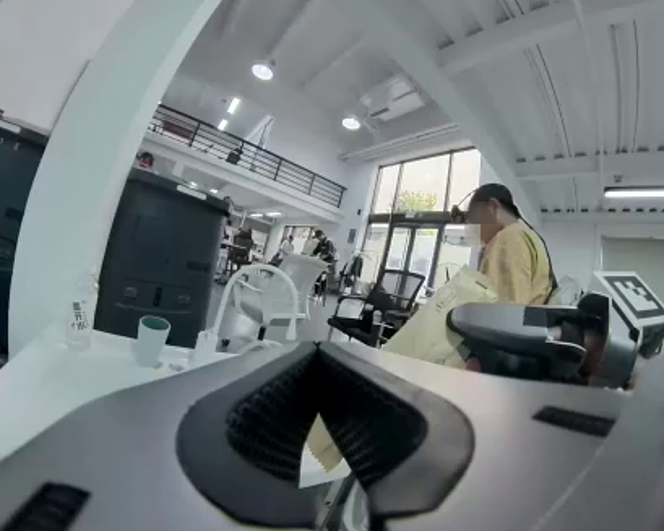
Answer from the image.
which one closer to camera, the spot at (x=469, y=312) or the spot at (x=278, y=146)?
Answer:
The spot at (x=469, y=312)
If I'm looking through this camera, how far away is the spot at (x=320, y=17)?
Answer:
~2.94 m
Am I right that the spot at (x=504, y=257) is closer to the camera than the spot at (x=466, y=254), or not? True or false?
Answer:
True
